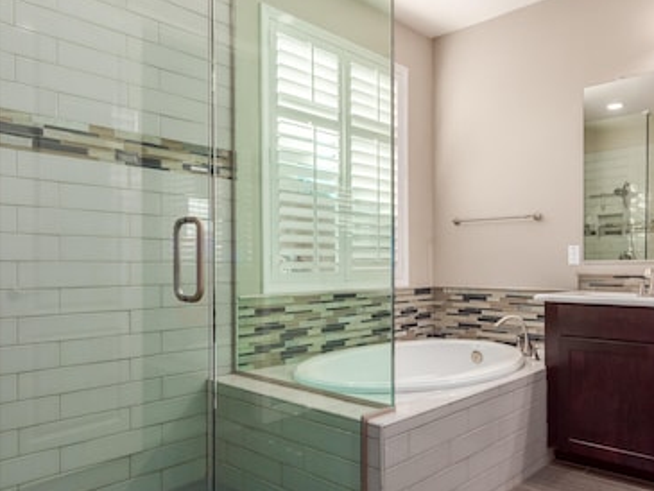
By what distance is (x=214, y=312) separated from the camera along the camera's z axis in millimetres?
2005

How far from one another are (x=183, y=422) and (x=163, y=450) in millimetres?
119

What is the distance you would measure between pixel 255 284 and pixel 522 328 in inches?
62.2

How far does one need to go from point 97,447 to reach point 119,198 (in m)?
0.89

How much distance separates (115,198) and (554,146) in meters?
2.37

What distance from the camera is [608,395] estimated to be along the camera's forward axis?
7.81ft

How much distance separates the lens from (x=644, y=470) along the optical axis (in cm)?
225

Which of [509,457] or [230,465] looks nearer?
[230,465]

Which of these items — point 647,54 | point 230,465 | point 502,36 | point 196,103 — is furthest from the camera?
point 502,36

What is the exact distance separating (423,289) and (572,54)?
1683 mm

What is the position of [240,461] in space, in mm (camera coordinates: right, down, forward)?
(-295, 757, 1914)

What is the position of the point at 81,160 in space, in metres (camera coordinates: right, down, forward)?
(-0.87, -0.30, 2.08)

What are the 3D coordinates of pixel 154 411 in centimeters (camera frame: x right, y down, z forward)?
(-63, 62, 207)

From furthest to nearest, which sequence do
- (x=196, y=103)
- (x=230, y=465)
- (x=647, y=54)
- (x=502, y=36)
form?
(x=502, y=36), (x=647, y=54), (x=196, y=103), (x=230, y=465)

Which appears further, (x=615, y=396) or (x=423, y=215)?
(x=423, y=215)

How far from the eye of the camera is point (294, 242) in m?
2.29

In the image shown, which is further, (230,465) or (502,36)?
(502,36)

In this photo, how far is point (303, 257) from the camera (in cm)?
230

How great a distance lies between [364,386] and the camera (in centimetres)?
203

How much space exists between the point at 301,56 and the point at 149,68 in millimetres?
633

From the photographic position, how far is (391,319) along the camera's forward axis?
2.15 m

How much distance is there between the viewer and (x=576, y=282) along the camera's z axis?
3.00 metres

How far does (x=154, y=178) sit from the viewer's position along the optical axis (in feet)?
7.24
